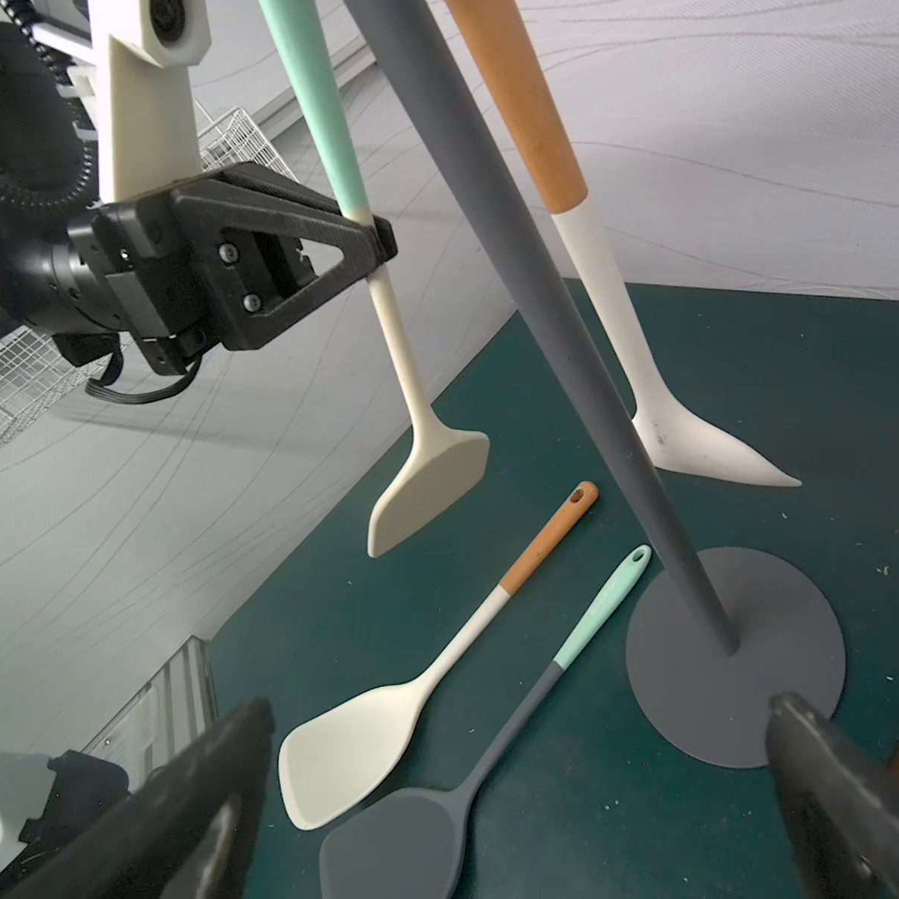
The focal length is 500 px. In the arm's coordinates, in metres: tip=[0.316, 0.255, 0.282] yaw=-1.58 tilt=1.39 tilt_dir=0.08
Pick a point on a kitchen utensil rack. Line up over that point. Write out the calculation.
Kitchen utensil rack: pixel (515, 272)
Where the gripper would land: below the picture
Offset right in the picture ≈ 0.016 m
Offset up in the picture ≈ 0.124 m
Picture right, in the arm's axes = (cos(yaw), sin(yaw)) = (cos(-1.58), sin(-1.58)) = (-0.009, -1.000)
Picture up, in the arm's axes = (-sin(yaw), cos(yaw)) = (1.000, -0.009)
Move = offset right * picture right + offset up * picture up = 0.016 * (-0.009, -1.000) + 0.124 * (1.000, -0.009) = (0.124, -0.017) m
Goal = tip + move = (0.316, 0.255) + (0.124, -0.017) = (0.440, 0.238) m
Length of the move = sqrt(0.124^2 + (-0.017)^2) = 0.125 m
Lined up before moving (within 0.02 m)? 0.125 >= 0.02, so no
